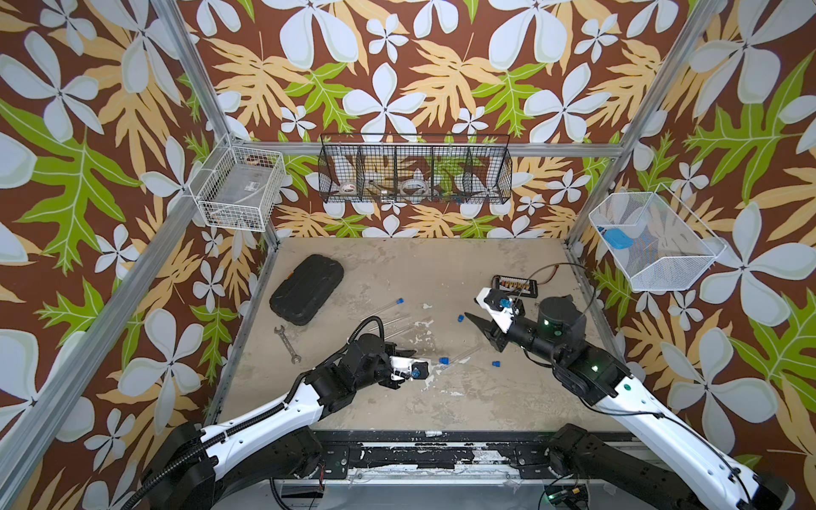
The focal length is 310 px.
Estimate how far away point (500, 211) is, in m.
1.176
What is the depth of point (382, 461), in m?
0.761
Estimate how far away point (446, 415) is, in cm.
82.9
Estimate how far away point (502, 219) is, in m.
1.193
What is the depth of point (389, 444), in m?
0.788
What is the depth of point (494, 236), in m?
1.251
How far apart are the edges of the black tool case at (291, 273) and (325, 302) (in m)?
0.158
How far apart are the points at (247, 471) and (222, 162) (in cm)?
77.5
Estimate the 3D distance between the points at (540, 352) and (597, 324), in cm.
60.1
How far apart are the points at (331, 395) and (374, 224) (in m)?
0.759
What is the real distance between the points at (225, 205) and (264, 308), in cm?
39.6
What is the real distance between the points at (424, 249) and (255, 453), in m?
0.877
